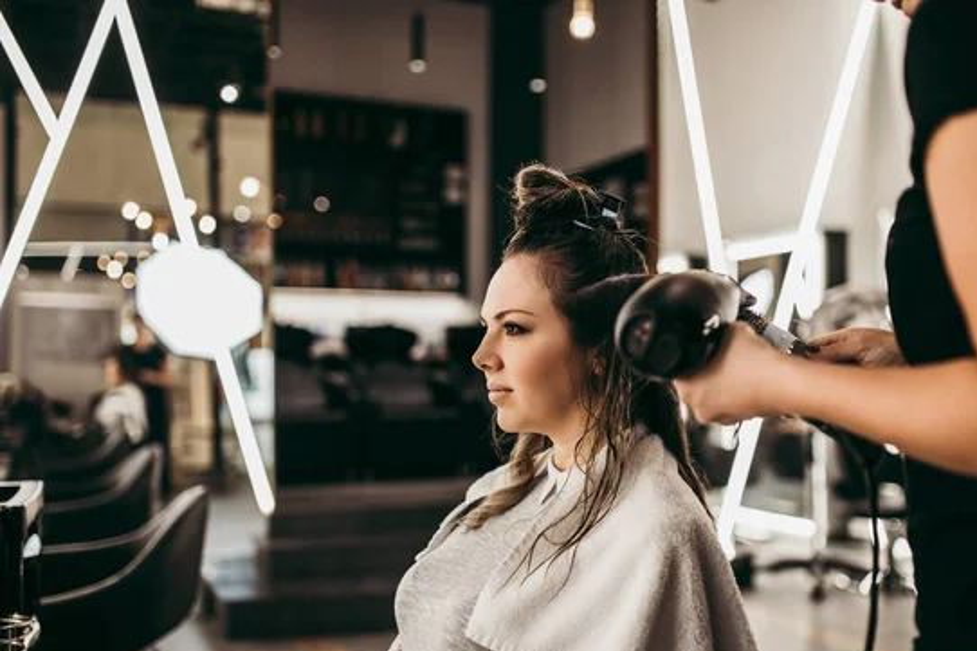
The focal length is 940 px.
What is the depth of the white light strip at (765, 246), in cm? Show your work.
Edges: (725, 252), (797, 240)
Actual span ≈ 36.9 cm
Span in pixels = √((797 - 725)² + (252 - 240)²) = 73 px
Depth = focal length × actual span / span in pixels = 940 × 36.9 / 73 = 475.2 cm
